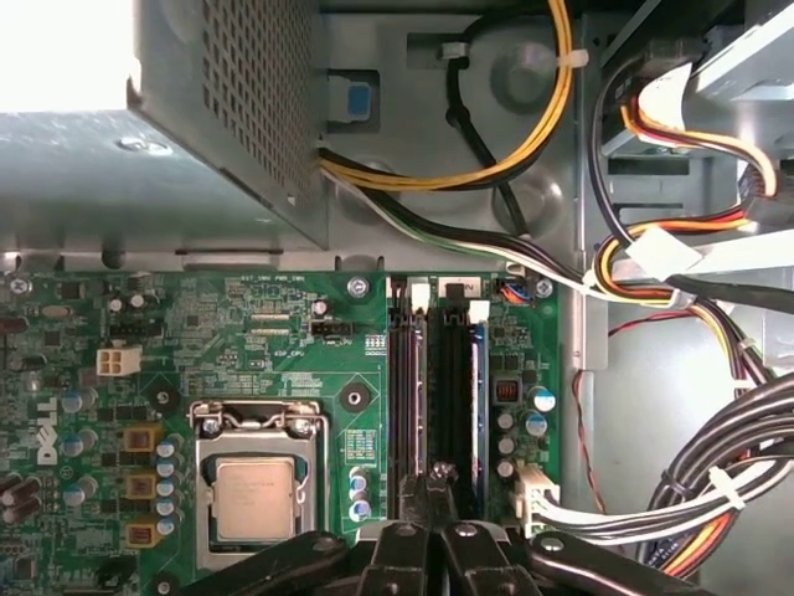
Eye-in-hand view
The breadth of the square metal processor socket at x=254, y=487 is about 3.0 cm.
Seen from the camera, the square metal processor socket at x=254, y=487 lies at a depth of 18.7 cm.
